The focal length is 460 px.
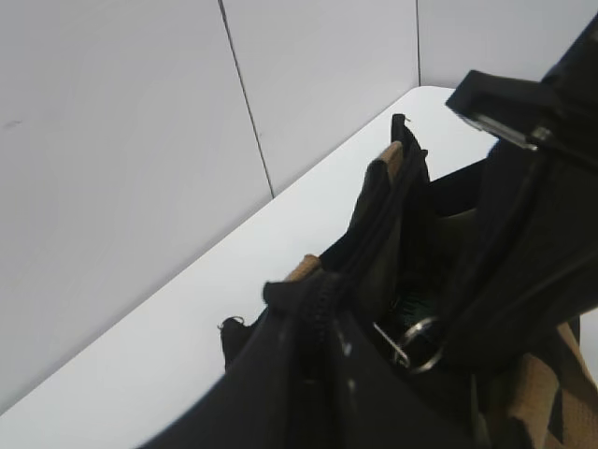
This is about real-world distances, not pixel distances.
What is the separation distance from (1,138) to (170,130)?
0.497ft

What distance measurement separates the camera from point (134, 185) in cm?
45.9

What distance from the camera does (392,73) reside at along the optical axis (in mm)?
740

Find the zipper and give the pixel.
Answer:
(369, 239)

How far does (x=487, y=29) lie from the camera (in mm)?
691

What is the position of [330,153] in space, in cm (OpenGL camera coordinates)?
(4.2, 8.6, -67.9)

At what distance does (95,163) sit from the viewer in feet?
1.392

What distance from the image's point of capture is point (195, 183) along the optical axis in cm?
51.3

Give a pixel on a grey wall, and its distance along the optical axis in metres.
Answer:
(141,141), 0.451 metres

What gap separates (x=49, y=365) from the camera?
44.3 centimetres

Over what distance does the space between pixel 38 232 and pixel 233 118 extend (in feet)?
0.760

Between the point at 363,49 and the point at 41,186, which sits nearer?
the point at 41,186

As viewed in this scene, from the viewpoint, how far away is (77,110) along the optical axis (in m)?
0.399

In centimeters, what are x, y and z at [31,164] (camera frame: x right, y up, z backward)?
(-22.4, 3.9, -38.3)

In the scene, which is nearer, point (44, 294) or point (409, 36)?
point (44, 294)

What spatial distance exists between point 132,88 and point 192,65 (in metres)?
0.070

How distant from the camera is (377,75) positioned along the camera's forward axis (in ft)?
2.327

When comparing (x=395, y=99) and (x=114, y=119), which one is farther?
(x=395, y=99)

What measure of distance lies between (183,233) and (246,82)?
0.610 ft
